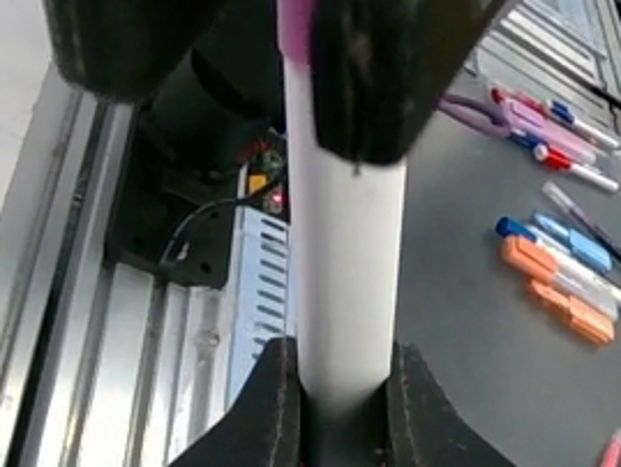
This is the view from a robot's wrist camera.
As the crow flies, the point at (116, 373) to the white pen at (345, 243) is 14.2 inches.
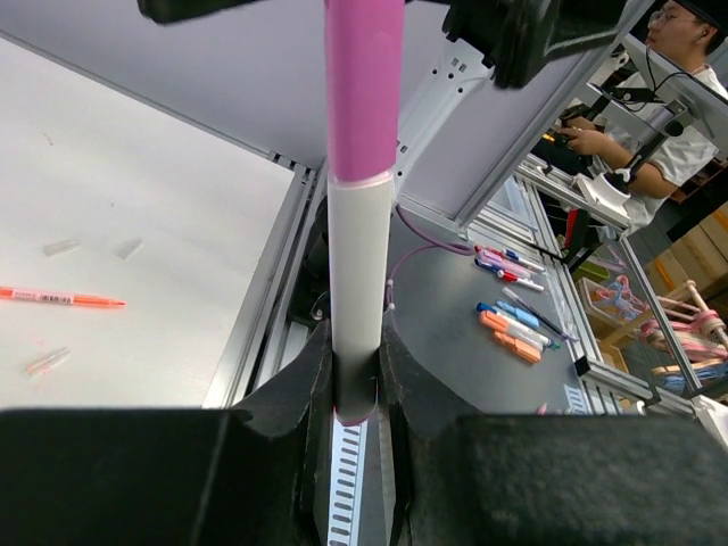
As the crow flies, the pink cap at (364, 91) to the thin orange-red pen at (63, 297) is 18.5 inches.
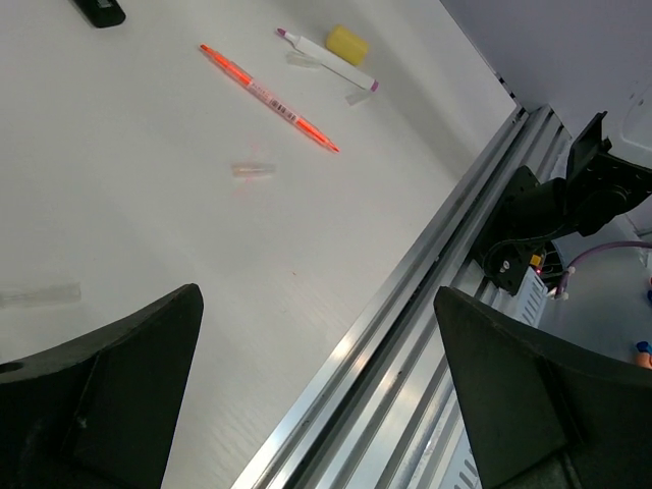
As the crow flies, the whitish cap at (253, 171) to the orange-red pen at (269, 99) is 2.8 inches.
